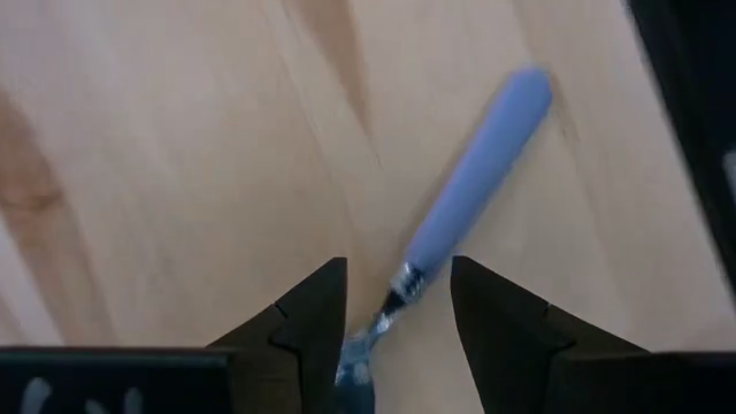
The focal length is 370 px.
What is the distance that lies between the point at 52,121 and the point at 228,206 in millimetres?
53

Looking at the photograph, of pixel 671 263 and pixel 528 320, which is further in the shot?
pixel 671 263

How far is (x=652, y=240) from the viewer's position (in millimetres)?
152

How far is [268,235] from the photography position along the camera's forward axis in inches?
4.59

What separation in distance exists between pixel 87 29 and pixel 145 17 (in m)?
0.016

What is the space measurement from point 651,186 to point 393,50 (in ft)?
0.394

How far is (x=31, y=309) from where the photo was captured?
101 mm

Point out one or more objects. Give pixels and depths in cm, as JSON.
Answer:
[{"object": "pale blue handle", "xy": [478, 171], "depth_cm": 13.0}]

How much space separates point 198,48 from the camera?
113 millimetres

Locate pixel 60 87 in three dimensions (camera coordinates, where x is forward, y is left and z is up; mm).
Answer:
(104, 88, 35)

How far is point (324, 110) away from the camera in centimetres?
12.2

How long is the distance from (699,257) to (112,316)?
0.729 ft

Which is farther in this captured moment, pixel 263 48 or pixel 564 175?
pixel 564 175

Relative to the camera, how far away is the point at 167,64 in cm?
11.1

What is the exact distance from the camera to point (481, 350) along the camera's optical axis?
84 millimetres

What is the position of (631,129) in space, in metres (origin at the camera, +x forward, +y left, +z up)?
(0.151, -0.107, 0.033)

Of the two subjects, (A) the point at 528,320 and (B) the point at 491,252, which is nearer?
(A) the point at 528,320

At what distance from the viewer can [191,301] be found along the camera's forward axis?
0.364ft
